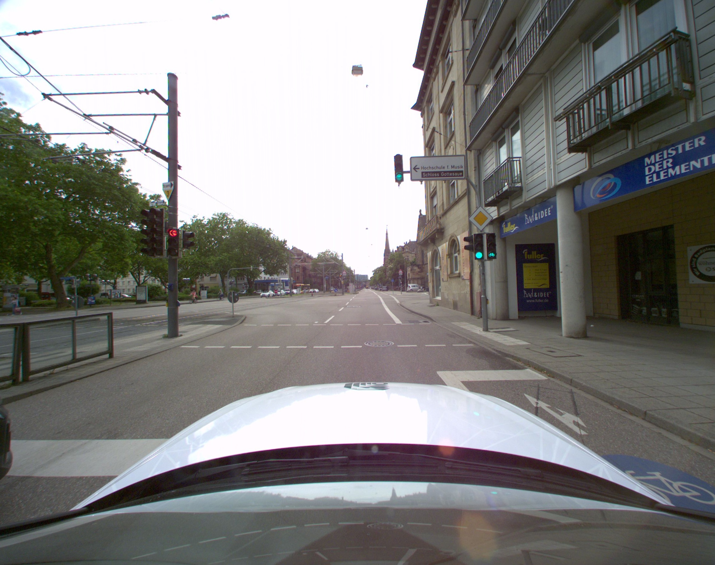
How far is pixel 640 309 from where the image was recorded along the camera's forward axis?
9.30 meters

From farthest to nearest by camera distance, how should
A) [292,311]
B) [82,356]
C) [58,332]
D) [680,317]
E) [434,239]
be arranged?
[434,239] → [292,311] → [58,332] → [680,317] → [82,356]

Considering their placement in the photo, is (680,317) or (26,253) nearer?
(680,317)

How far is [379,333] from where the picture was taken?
8.36 m

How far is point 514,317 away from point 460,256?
3.94m

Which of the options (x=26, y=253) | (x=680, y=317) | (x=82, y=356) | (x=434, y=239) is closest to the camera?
(x=82, y=356)

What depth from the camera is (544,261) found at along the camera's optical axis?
1070 centimetres

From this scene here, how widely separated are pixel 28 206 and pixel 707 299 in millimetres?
39905

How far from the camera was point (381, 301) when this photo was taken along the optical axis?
26183 mm

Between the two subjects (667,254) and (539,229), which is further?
(539,229)

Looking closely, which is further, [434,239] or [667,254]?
[434,239]

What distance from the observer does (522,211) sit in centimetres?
896

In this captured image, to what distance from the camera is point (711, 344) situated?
18.2ft

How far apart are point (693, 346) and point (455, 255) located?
1001 cm

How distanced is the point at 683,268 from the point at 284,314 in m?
15.7

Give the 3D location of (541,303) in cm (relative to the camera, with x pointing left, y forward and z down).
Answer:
(-711, 1065, 86)

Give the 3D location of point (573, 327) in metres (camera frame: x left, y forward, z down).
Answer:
(-5.38, 6.81, 1.17)

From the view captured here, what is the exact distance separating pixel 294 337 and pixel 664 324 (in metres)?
10.9

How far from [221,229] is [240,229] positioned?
42.5 feet

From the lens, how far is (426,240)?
19.4 meters

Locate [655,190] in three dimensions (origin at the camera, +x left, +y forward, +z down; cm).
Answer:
(-895, 816, -271)

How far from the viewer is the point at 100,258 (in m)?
58.7

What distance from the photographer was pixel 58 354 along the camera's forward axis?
19.8ft
